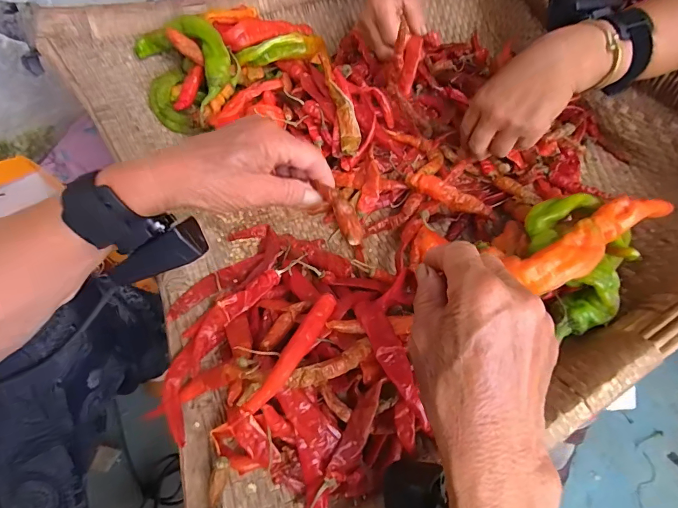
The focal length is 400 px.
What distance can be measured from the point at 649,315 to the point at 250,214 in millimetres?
362

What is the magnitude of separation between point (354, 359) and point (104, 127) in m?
0.413

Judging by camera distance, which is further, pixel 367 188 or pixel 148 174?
pixel 367 188

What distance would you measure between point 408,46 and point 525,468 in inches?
15.81

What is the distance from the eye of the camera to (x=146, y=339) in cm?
48.3

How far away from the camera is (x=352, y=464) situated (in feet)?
0.869

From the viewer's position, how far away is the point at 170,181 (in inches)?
9.98

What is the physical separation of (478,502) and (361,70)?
47.8 centimetres

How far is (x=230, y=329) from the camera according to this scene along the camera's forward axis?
13.19 inches

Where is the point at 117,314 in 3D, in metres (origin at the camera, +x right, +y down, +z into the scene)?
(-0.219, 0.060, 0.395)

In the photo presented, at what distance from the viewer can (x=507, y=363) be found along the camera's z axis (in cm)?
19.0

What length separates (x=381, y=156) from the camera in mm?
447

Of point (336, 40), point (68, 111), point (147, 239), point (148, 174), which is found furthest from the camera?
point (68, 111)

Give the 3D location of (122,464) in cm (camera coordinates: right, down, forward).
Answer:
(-35.5, 34.5, 65.5)

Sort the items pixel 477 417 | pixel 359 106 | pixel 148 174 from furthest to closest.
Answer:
1. pixel 359 106
2. pixel 148 174
3. pixel 477 417

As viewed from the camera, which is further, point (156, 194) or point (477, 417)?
point (156, 194)

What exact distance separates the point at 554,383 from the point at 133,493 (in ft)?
2.204

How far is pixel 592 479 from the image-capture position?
25.86 inches

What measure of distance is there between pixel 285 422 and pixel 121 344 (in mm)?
236

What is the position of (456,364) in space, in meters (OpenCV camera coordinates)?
(0.057, 0.053, 0.193)

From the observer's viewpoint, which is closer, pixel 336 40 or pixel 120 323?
pixel 120 323

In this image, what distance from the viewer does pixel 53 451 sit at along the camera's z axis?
0.316m

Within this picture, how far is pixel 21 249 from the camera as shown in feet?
0.834
